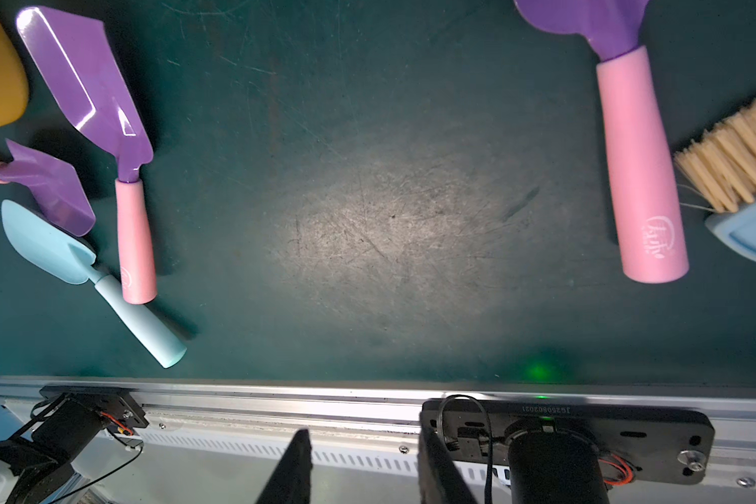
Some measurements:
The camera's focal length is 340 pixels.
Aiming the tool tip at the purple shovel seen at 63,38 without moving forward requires 18.0 cm to the left and 10.9 cm up.
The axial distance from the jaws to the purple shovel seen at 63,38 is 17.4 cm.
